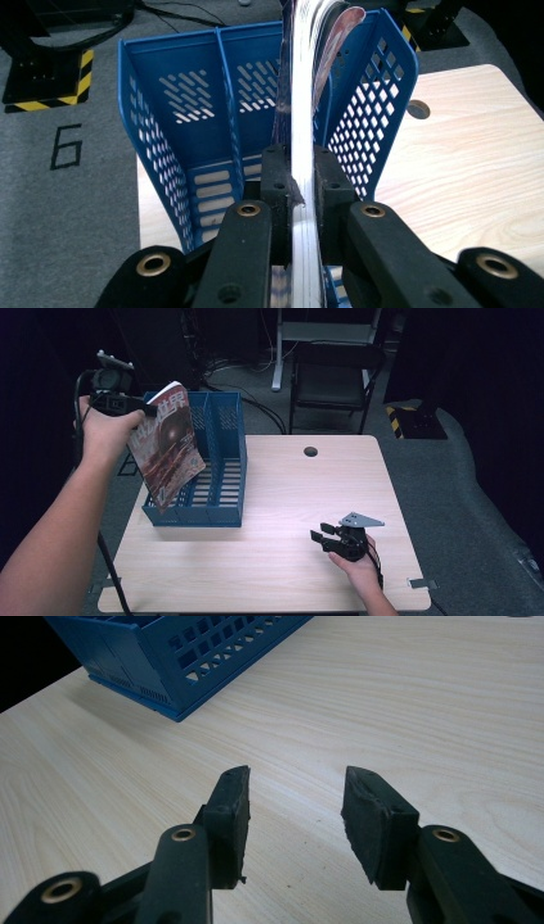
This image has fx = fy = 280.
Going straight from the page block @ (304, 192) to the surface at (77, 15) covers 1.91m.
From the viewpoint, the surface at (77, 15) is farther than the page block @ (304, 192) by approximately 1.40m.
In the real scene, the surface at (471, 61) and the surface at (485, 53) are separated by 0.13m, point to point.
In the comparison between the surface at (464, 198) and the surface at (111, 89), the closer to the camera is the surface at (464, 198).
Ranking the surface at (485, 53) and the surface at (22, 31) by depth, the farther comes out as the surface at (485, 53).
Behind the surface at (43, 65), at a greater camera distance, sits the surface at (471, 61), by 0.23m.
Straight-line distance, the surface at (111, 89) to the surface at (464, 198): 1.47m.
